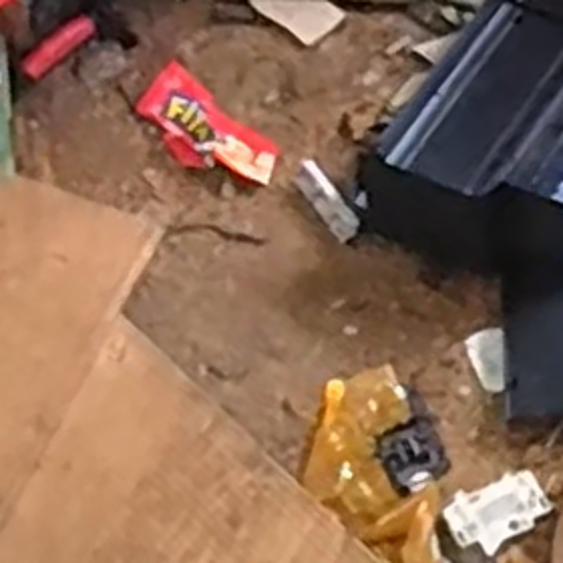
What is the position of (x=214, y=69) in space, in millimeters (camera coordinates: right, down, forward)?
(-66, -210, 1221)

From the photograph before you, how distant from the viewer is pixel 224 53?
1228mm

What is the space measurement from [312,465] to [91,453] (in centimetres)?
17.7

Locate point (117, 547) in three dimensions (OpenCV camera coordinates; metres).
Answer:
(-0.126, 0.205, 0.937)

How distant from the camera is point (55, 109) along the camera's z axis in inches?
46.74

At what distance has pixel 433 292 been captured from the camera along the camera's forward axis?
107.7cm

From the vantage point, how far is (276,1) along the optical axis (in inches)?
49.17

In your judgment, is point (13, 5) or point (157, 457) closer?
point (157, 457)

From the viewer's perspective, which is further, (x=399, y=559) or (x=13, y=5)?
(x=13, y=5)

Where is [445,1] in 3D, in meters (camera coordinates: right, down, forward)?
(0.165, -0.281, 1.232)

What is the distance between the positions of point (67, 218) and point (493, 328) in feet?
1.286

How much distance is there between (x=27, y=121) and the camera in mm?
1173

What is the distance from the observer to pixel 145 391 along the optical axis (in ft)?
3.286

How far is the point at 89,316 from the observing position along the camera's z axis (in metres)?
1.045

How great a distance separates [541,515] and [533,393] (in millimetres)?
106

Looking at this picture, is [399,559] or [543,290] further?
[543,290]

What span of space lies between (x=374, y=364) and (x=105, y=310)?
23.4cm

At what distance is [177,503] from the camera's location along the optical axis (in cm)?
95.2

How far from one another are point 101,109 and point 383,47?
0.934 feet

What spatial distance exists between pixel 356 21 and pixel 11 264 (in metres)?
0.433

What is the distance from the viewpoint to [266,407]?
1014 mm
